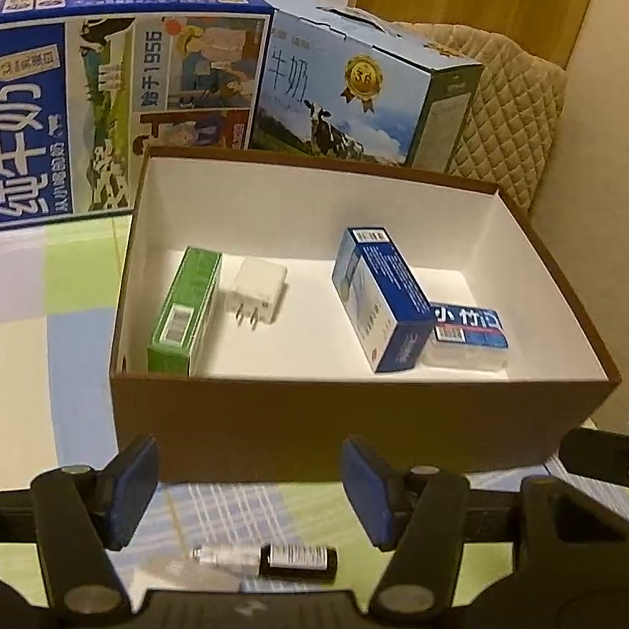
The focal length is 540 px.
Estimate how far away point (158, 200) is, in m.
0.471
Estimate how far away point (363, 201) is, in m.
0.487
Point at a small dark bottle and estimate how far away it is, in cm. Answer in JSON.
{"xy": [295, 558], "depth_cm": 30.4}
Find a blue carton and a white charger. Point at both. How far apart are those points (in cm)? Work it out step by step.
Blue carton: at (382, 308), depth ≈ 41.7 cm
White charger: at (257, 293), depth ≈ 45.8 cm
Gap in the image plane ≈ 10.0 cm
Depth gap = 45.8 − 41.7 = 4.1 cm
Total distance = √(gap in the image plane² + depth gap²) = √(10.0² + 4.1²) = 10.8 cm
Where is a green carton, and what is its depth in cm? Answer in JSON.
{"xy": [185, 308], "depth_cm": 39.0}
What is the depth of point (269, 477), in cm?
35.4
